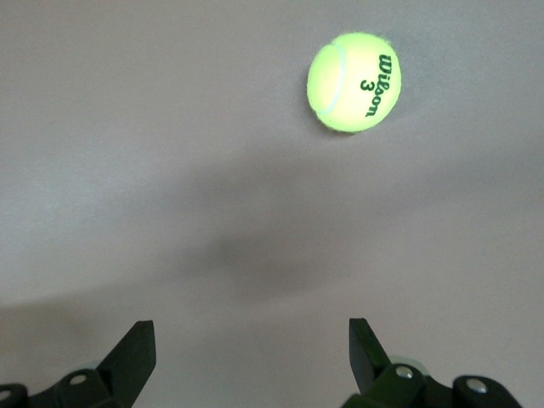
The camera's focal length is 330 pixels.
Projected onto the approach axis, the distance from the fingertips to the tennis ball comes to 6.7 cm.
To be aimed dead at the tennis ball, I should move in my camera view up.
The sideways correction needed to align the end effector with the tennis ball is 6.4 cm right.
